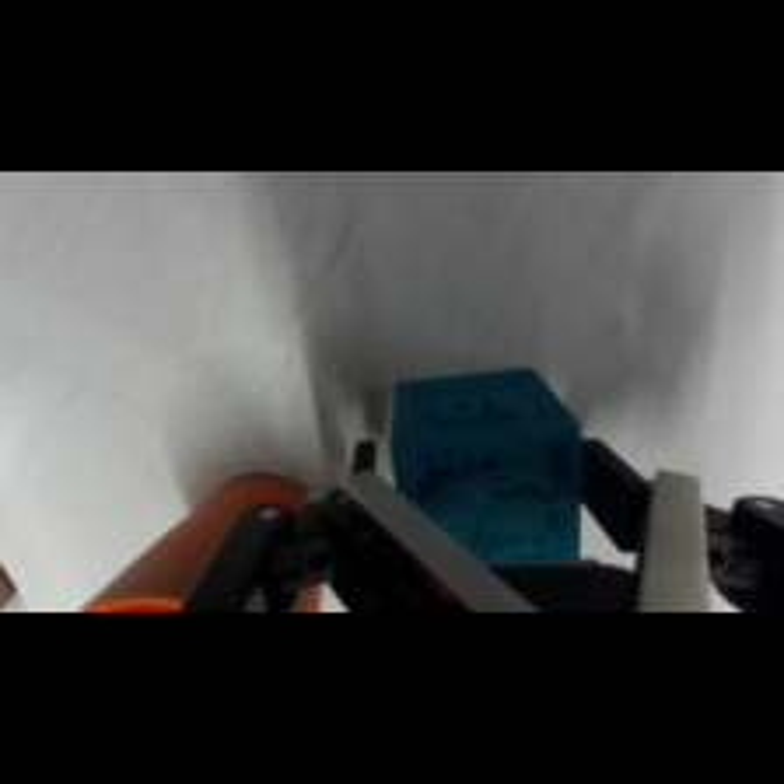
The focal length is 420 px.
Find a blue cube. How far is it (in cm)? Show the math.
Location: (495, 460)
Opposite edges: (397, 467), (579, 467)
Size in pixels = 579 - 397 = 182 px
Physical size: about 5.3 cm
Distance = focal length * physical size / size in pixels = 420 * 5.3 / 182 = 12.2 cm
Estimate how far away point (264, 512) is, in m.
0.106
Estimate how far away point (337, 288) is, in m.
0.156
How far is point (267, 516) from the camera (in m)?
0.104
